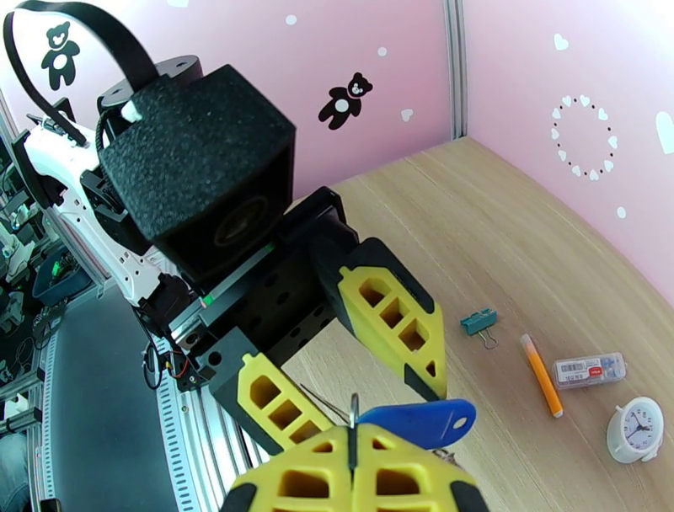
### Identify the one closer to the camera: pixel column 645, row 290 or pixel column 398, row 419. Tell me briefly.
Pixel column 398, row 419 is closer.

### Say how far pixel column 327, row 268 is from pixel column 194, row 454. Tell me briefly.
It comes to 0.448 metres.

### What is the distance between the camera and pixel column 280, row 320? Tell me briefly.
Roughly 0.158 metres from the viewpoint.

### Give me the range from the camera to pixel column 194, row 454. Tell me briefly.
0.421 metres or so.

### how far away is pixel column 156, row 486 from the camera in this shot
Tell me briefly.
Its depth is about 0.384 metres.

